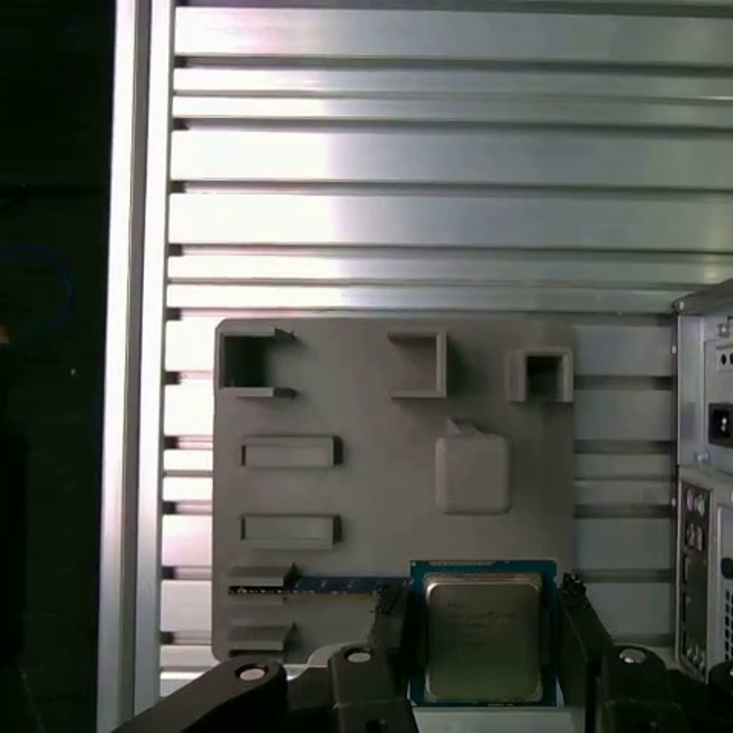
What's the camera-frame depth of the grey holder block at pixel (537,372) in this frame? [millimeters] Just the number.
359
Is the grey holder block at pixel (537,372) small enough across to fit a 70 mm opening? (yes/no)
yes
